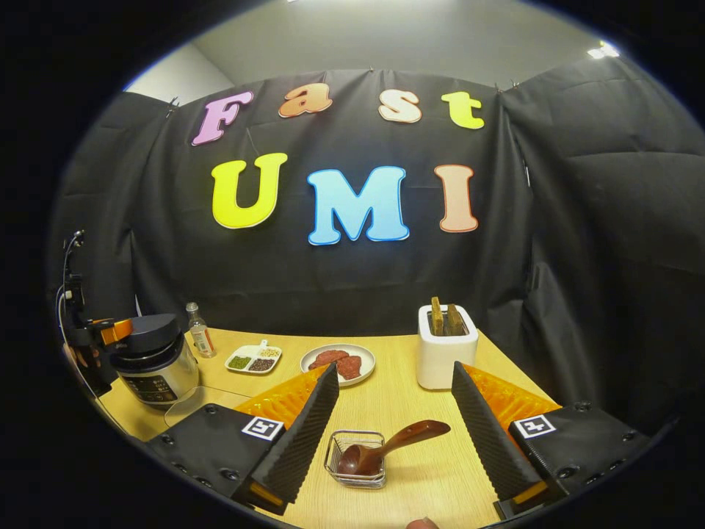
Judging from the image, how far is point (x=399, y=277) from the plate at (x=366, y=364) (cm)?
40.1 centimeters
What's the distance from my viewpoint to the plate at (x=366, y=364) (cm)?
55.5 centimeters
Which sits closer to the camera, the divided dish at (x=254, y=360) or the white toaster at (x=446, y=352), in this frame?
the white toaster
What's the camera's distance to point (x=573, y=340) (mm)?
479 millimeters
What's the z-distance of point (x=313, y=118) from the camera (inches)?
31.2 inches
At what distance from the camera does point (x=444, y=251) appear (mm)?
833 millimeters
